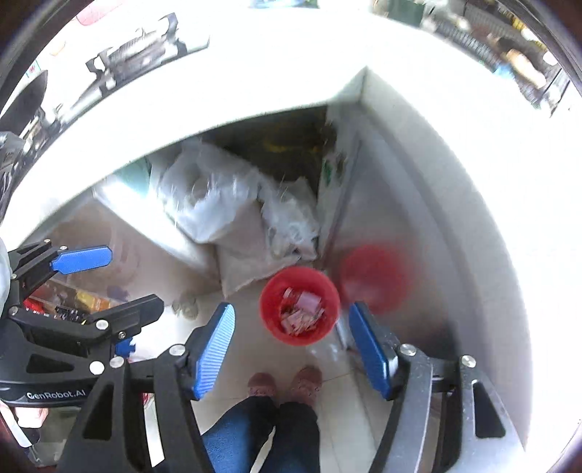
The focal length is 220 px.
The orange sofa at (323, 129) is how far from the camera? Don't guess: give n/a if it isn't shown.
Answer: n/a
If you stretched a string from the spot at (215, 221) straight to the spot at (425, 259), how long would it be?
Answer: The distance is about 40 cm.
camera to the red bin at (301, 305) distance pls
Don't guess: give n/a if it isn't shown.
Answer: 70 cm.
